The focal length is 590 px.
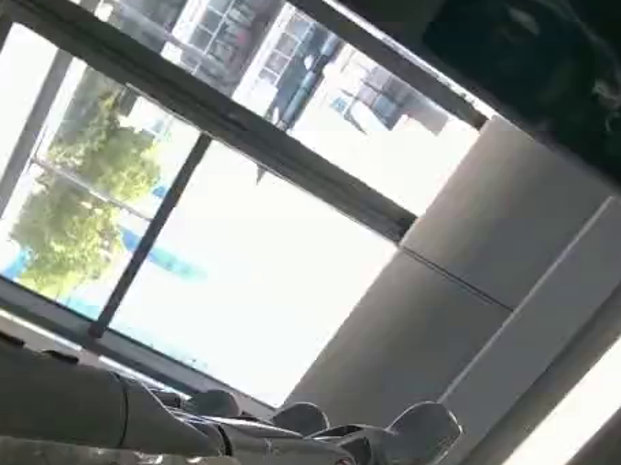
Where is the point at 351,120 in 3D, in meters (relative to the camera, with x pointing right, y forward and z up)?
(0.176, 2.584, 0.480)

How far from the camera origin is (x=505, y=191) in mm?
2233

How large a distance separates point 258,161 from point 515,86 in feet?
7.007

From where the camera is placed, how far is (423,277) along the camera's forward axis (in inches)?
93.65

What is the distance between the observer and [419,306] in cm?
240.4

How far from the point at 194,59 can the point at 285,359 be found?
1.371m

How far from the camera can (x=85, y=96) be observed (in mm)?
2372

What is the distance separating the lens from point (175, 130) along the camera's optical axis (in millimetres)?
2432

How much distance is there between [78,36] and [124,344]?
1.269 m

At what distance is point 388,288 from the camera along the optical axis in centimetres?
243.2

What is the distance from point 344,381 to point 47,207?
146.9 centimetres

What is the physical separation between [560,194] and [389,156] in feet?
2.460

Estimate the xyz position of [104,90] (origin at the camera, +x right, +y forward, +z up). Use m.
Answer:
(-0.821, 2.372, 0.563)

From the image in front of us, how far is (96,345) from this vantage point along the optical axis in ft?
8.149

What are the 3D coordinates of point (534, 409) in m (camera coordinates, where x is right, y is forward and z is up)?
(0.919, 2.388, -0.730)

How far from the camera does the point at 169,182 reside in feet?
8.121

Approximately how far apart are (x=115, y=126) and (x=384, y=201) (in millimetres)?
1157

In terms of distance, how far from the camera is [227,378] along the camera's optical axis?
107.03 inches
